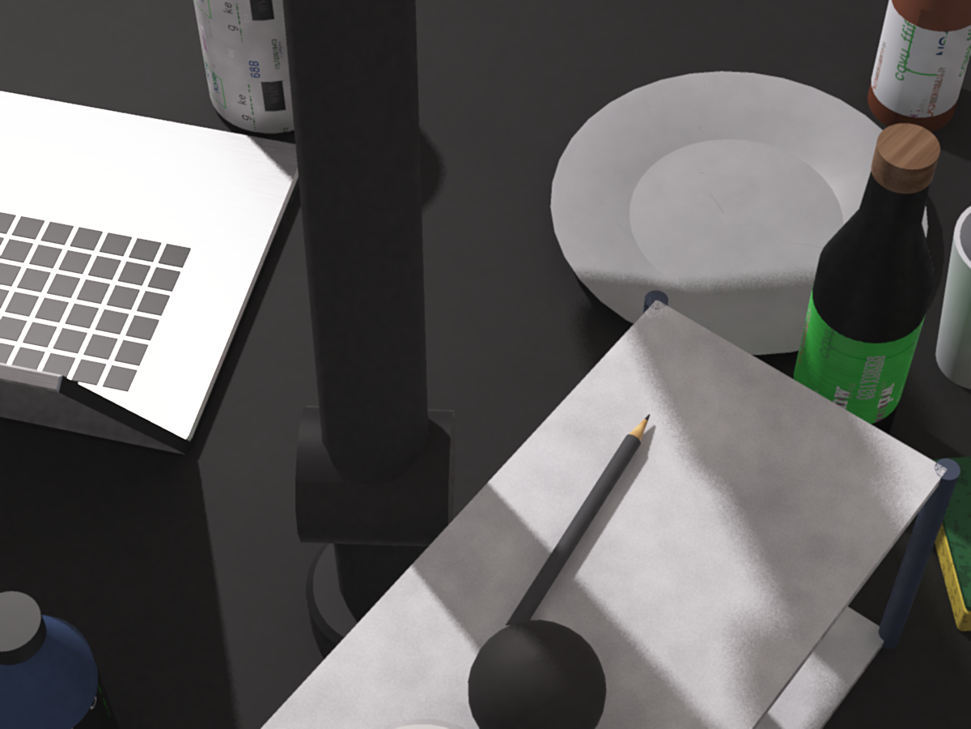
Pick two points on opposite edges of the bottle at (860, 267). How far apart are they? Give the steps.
True size ≈ 5.9 cm
Endpoints: (819, 255), (932, 288)
Size in pixels = sqrt((932 - 819)^2 + (288 - 255)^2) = 118 px
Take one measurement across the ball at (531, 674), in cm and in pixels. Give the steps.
True size ≈ 5.4 cm
Endpoints: (469, 674), (604, 674)
Size in pixels = 604 - 469 = 135 px
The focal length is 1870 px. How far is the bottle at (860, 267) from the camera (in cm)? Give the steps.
Distance = focal length * true size / size in pixels = 1870 * 5.9 / 118 = 93.5 cm
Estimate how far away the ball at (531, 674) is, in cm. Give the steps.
Distance = focal length * true size / size in pixels = 1870 * 5.4 / 135 = 74.8 cm
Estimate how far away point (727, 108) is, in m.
1.212
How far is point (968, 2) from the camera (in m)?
1.129
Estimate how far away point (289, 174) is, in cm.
117.8
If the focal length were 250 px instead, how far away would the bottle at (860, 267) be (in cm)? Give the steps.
Distance = focal length * true size / size in pixels = 250 * 5.9 / 118 = 12.5 cm
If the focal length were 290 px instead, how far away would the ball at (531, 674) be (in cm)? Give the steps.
Distance = focal length * true size / size in pixels = 290 * 5.4 / 135 = 11.6 cm
